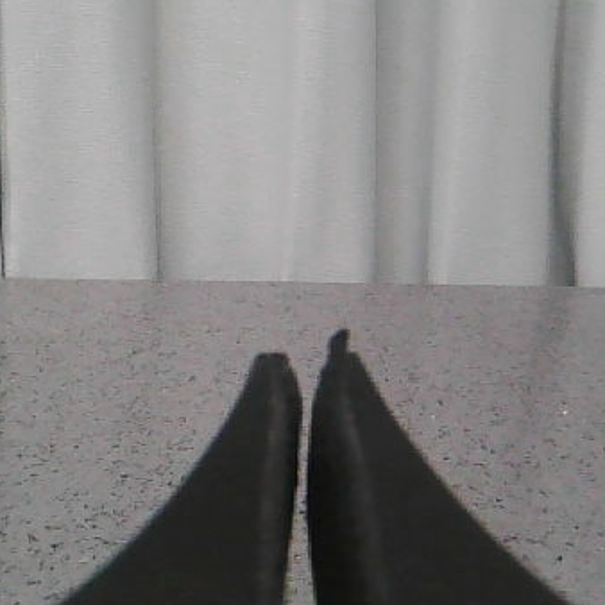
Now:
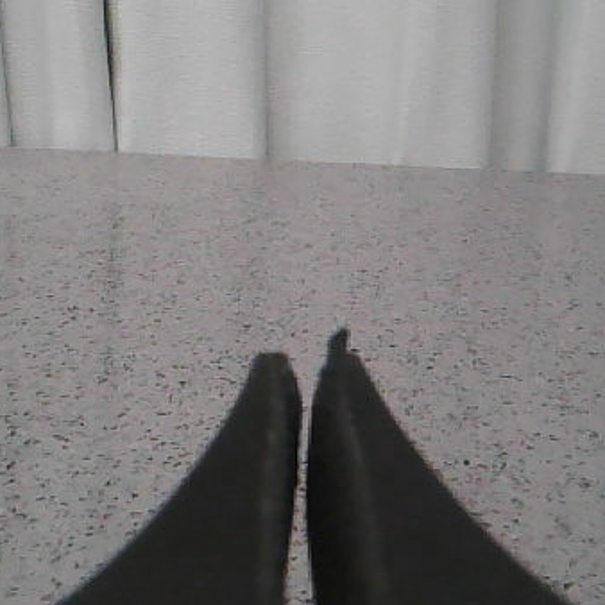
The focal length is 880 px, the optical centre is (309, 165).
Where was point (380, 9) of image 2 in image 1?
[266, 133]
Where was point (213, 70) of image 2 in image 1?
[103, 194]
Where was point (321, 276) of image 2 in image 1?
[205, 410]
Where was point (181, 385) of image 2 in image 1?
[57, 543]
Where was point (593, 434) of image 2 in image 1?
hidden
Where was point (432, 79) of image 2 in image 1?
[317, 199]
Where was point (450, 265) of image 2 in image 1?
hidden
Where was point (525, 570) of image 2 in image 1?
on the gripper
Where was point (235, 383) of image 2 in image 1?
[112, 537]
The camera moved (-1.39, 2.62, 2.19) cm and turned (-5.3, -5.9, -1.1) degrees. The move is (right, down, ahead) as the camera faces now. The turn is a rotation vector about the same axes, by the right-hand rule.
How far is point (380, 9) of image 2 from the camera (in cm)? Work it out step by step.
In image 1: (266, 133)
Lens distortion: small
Corrected for the turn = (266, 133) rotated by (5.3, 5.9, 1.1) degrees = (358, 51)
Parallax in y = 51 - 9 = 42 px
Pixels from centre = 51 - 165 = -114 px
Depth = (focal length * move down - pixels from centre * move ahead) / parallax = (880 * 2.62 - (-114) * 2.19) / 42 = (2305.6 - (-249.66)) / 42 = 2555.26 / 42 = 60.8 cm
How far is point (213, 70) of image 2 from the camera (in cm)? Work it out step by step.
In image 1: (103, 194)
Lens distortion: small
Corrected for the turn = (103, 194) rotated by (5.3, 5.9, 1.1) degrees = (197, 110)
Parallax in y = 110 - 70 = 40 px
Pixels from centre = 110 - 165 = -55 px
Depth = (focal length * move down - pixels from centre * move ahead) / parallax = (880 * 2.62 - (-55) * 2.19) / 40 = (2305.6 - (-120.45)) / 40 = 2426.05 / 40 = 60.7 cm
